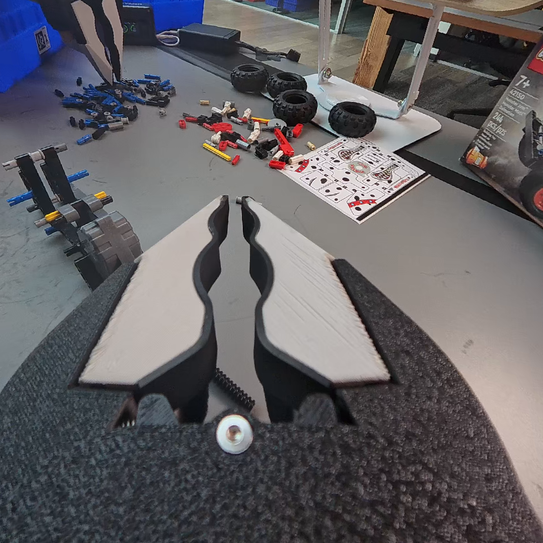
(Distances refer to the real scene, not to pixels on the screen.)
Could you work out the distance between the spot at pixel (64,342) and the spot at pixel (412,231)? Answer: The spot at pixel (64,342) and the spot at pixel (412,231) are 28.2 cm apart.
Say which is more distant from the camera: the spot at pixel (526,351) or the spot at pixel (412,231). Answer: Between the spot at pixel (526,351) and the spot at pixel (412,231), the more distant from the lens is the spot at pixel (412,231).
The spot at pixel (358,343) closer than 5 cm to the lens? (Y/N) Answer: N
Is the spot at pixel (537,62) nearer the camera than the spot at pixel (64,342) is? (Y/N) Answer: N
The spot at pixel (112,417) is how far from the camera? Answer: Relative to the camera, the spot at pixel (112,417) sits at a depth of 5.9 cm.
